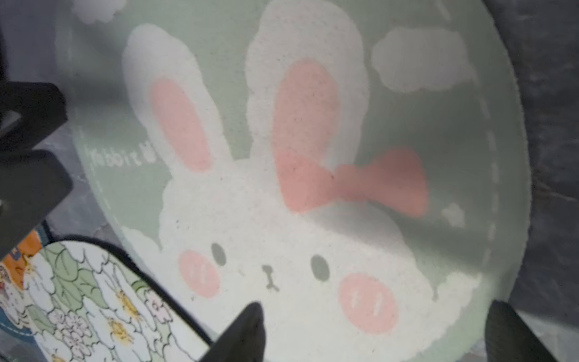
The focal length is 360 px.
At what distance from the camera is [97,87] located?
0.152 metres

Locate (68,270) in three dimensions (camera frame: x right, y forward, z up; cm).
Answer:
(-10.9, 22.4, -4.0)

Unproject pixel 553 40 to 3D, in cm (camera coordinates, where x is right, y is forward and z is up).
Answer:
(5.6, 6.3, 2.7)

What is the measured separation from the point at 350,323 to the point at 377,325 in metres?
0.010

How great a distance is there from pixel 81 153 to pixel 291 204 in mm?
104

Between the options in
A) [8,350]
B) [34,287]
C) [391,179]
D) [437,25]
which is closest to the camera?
[437,25]

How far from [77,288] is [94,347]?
40mm

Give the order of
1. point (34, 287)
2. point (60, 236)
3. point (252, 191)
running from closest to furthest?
1. point (252, 191)
2. point (60, 236)
3. point (34, 287)

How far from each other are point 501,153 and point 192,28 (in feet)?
0.315

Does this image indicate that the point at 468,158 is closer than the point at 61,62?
Yes

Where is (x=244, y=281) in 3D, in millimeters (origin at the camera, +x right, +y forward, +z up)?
(-15, 150, -34)

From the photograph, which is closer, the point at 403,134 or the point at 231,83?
the point at 403,134

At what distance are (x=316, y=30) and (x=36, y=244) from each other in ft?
0.686

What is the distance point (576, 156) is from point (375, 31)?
55 millimetres

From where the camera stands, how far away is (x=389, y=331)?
0.120 meters

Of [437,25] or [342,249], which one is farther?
[342,249]

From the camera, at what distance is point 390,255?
0.108 meters

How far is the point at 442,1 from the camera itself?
0.236 ft

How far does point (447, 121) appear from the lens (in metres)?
0.082

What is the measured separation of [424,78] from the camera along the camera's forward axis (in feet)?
0.266

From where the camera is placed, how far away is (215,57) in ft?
0.373

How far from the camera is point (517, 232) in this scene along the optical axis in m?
0.084

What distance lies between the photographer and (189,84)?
0.123 meters
